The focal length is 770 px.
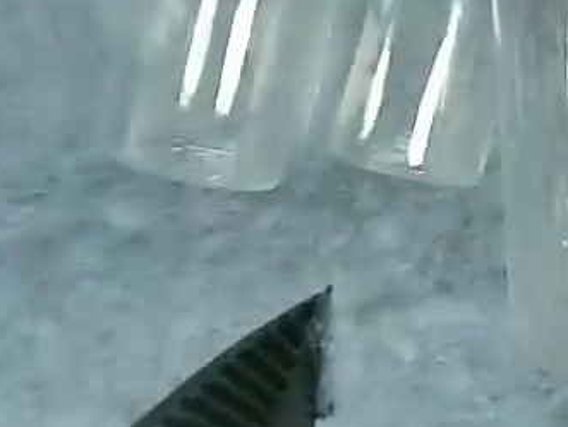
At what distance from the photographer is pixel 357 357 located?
0.194 meters

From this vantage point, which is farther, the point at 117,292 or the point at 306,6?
the point at 117,292

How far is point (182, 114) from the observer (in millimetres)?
197

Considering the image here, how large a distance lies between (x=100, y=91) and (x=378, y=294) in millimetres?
86

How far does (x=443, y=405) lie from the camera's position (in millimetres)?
190

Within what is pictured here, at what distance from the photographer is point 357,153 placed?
7.38 inches

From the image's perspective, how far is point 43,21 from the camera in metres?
0.203

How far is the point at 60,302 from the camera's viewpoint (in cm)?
21.3

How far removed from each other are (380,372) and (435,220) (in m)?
0.041

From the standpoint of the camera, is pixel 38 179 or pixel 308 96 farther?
pixel 38 179

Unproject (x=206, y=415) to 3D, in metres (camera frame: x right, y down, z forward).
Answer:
(-0.010, 0.026, 0.104)

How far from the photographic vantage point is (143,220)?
204mm

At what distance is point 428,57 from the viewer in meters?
0.180

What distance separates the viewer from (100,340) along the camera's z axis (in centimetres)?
21.1

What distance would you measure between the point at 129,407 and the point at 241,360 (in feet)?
0.347

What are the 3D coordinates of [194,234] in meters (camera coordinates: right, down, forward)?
(-0.022, 0.005, 0.201)

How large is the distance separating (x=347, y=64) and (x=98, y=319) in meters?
0.093

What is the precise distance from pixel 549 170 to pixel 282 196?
0.065 meters

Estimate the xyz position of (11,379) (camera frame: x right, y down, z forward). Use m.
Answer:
(-0.072, 0.044, 0.219)

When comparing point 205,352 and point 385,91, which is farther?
point 205,352

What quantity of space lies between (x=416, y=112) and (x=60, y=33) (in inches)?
3.61
